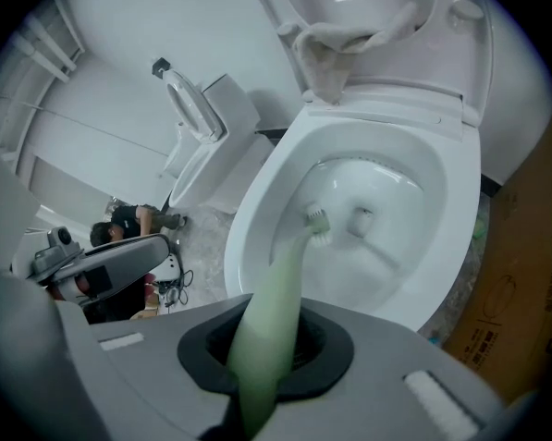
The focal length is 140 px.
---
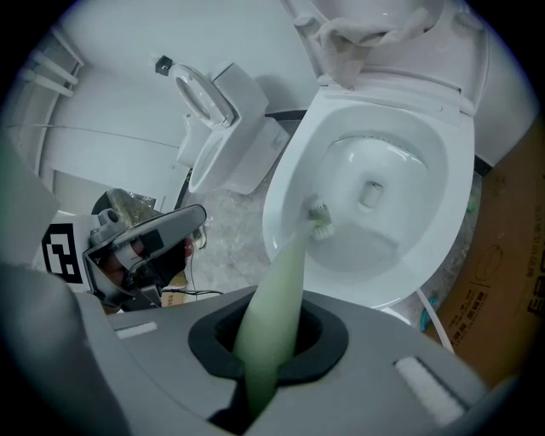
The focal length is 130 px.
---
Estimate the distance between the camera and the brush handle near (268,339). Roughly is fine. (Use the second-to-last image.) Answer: 0.05 m
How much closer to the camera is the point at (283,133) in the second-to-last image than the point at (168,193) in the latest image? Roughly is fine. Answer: 0.95 m
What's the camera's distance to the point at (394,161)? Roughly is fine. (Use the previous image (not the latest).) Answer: 0.23 m
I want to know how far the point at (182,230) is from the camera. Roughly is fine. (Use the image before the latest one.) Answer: 1.35 m
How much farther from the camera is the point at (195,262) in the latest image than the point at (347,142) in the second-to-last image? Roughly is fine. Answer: 1.03 m
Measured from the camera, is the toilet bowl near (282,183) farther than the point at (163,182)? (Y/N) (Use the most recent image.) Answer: N
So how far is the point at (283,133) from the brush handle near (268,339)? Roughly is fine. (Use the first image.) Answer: 1.13 m
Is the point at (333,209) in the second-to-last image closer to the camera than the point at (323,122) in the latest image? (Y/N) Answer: N
